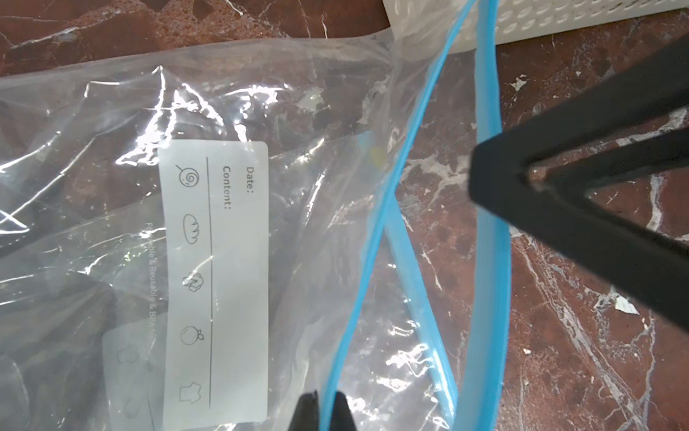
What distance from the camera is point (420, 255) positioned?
0.763ft

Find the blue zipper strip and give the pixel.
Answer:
(370, 246)

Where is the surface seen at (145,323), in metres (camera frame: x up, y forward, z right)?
(-0.057, 0.193, -0.112)

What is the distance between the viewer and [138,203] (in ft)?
0.679

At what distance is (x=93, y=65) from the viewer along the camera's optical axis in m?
0.222

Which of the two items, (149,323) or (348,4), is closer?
(149,323)

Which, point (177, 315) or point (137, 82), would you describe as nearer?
point (177, 315)

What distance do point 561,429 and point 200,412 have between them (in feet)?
0.702

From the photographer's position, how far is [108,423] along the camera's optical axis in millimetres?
183

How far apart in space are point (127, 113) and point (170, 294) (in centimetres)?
11.5

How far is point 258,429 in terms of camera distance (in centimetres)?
19.2

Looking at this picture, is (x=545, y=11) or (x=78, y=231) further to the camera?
(x=545, y=11)

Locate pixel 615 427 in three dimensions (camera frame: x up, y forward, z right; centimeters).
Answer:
(-12.2, 23.1, 16.7)

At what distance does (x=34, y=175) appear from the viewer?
202 mm

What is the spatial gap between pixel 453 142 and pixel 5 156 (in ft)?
0.944

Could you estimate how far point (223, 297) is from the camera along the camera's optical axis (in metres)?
0.198

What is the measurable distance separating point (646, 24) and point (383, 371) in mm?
334

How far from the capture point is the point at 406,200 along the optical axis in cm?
23.9
